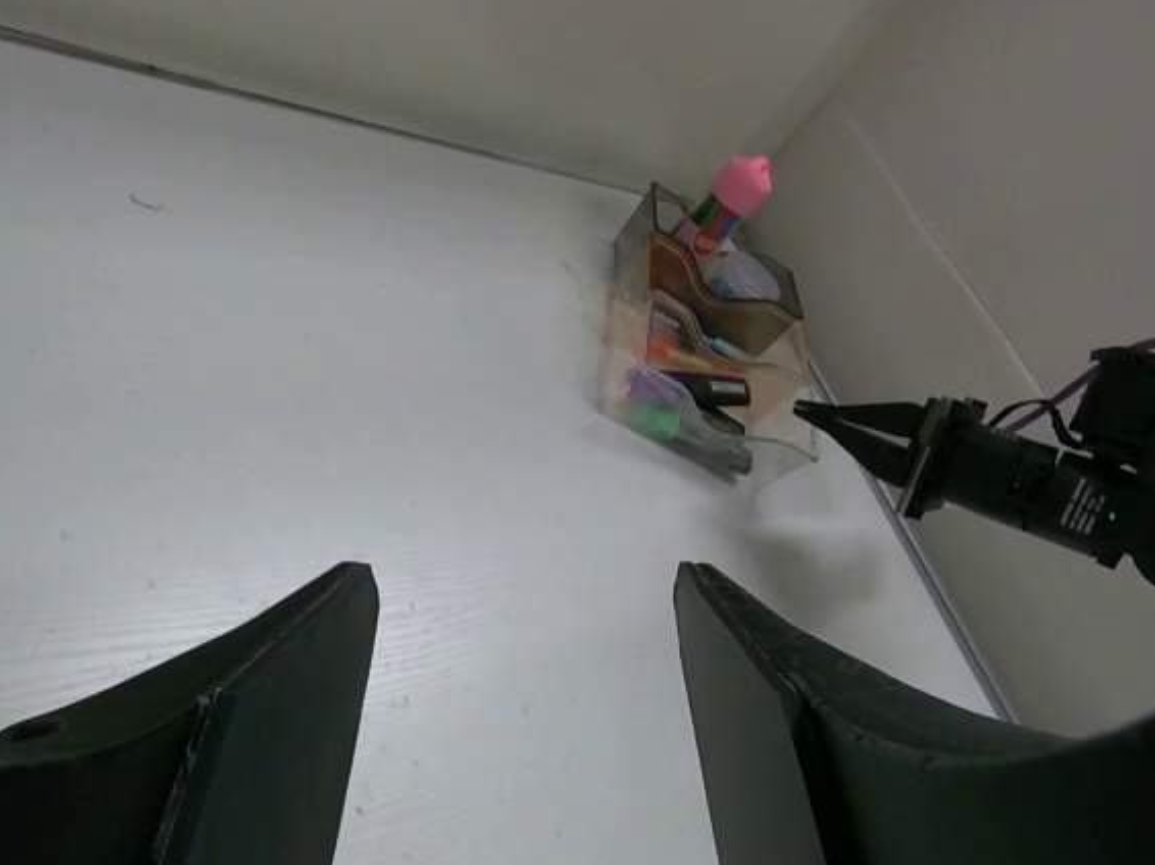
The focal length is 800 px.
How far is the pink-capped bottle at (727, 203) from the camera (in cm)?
60.7
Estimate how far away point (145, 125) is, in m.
0.49
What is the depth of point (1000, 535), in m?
0.71
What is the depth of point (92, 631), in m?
0.33
